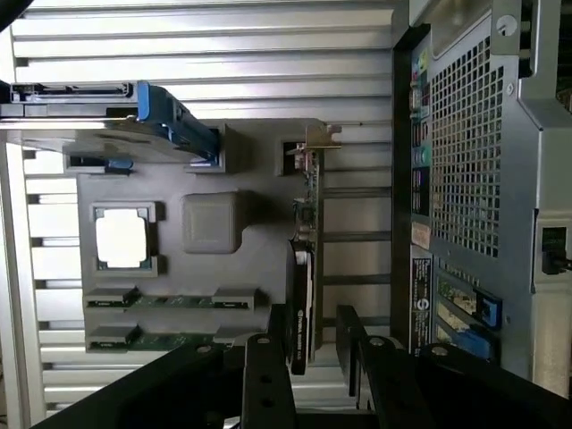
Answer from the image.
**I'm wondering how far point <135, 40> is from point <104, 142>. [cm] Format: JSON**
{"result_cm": 16.0}

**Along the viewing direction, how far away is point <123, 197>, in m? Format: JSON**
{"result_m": 0.310}

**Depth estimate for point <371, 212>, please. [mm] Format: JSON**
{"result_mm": 314}

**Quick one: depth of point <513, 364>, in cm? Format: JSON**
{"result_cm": 15.8}

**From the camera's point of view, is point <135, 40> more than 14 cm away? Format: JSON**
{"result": true}

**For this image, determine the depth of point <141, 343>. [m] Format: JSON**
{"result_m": 0.306}

